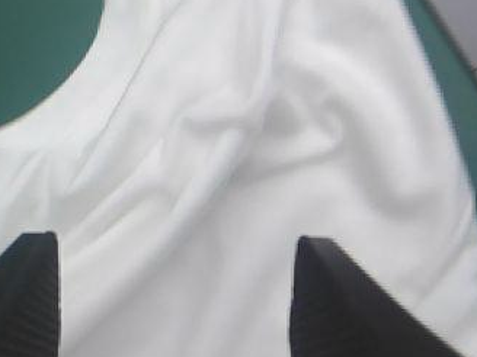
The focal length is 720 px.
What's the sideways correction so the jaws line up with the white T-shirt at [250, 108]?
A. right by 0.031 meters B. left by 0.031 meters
A. right by 0.031 meters
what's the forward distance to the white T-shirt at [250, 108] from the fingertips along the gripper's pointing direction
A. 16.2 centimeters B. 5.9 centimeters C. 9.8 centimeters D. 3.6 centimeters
A. 16.2 centimeters
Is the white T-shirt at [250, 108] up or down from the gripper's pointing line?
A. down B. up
A. down
